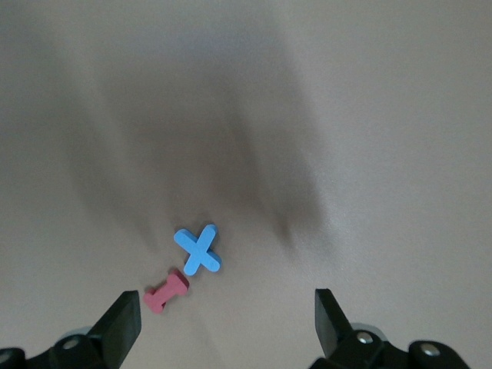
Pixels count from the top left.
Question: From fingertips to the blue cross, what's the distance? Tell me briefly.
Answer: Distance from the fingertips to the blue cross: 4.8 cm.

